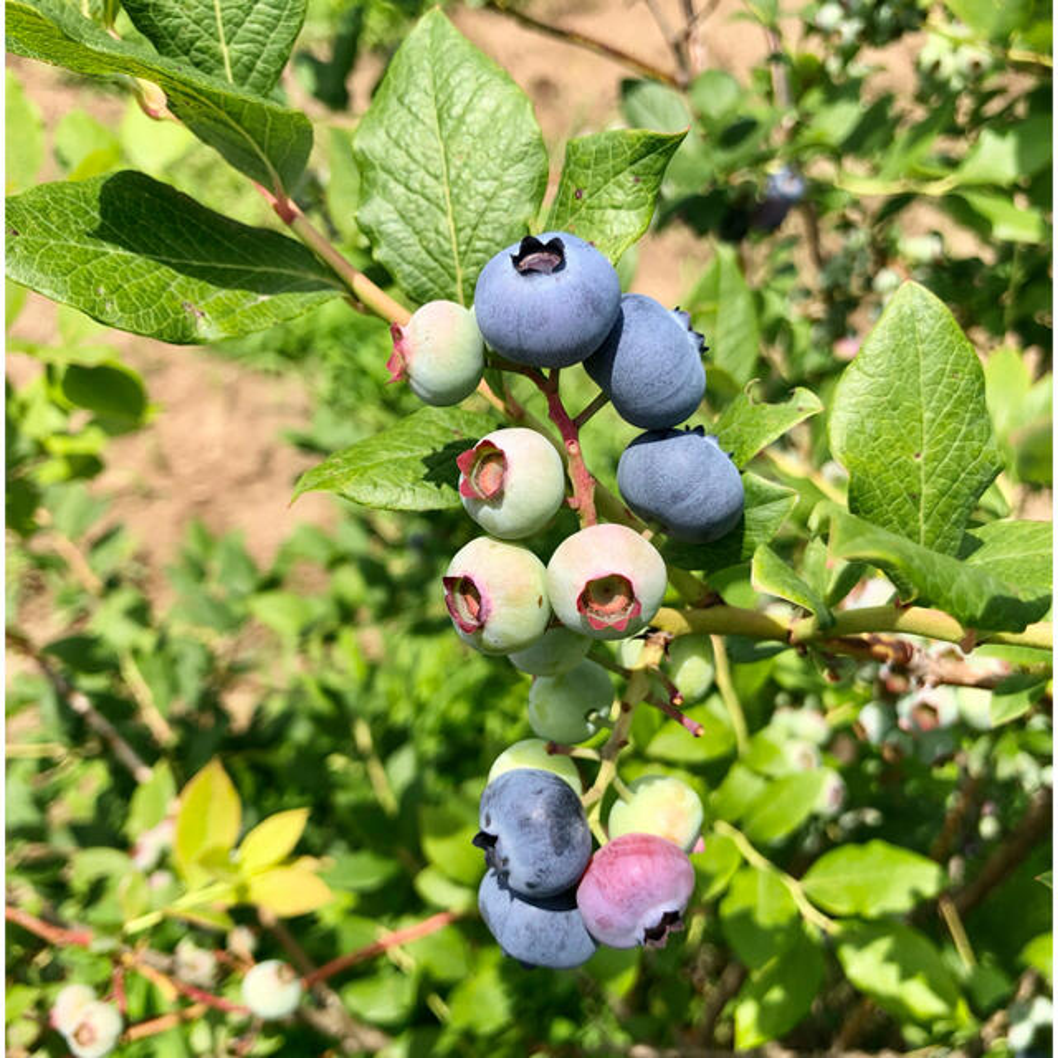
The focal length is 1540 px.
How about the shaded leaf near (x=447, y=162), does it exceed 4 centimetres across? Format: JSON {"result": false}
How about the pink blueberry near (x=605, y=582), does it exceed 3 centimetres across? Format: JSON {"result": false}
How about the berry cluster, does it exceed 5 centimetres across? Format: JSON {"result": false}
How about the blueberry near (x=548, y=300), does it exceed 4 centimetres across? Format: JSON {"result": false}
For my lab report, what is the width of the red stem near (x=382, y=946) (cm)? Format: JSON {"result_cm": 0.2}
